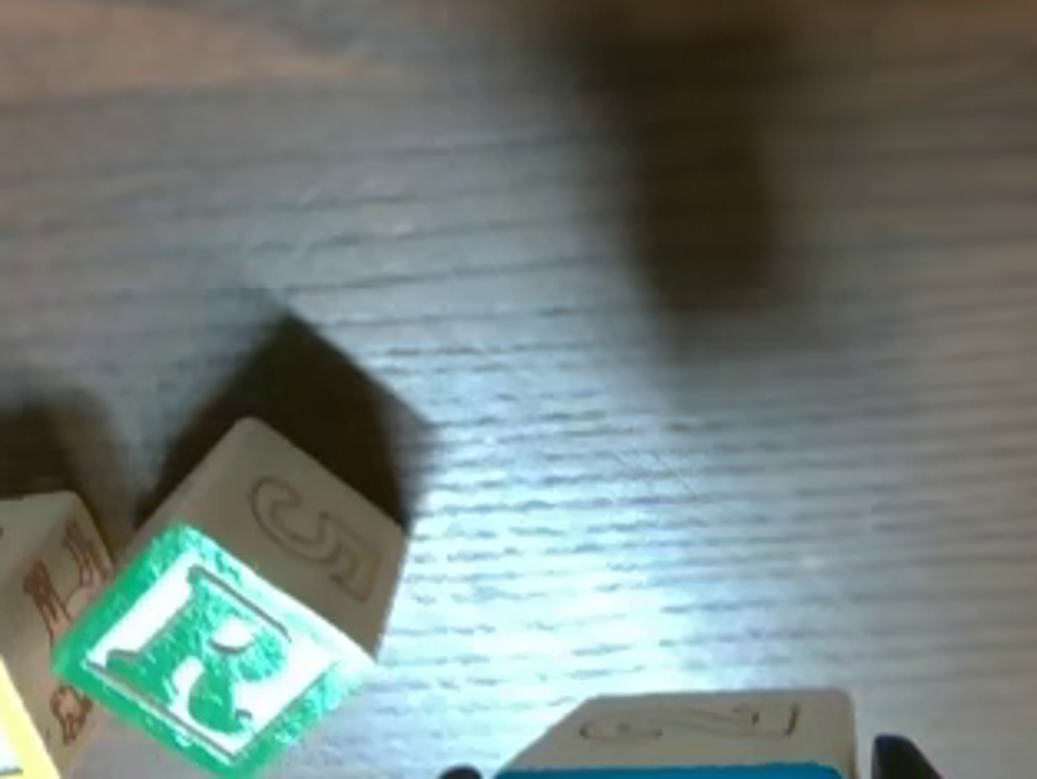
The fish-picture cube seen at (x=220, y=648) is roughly 3.1 centimeters across.
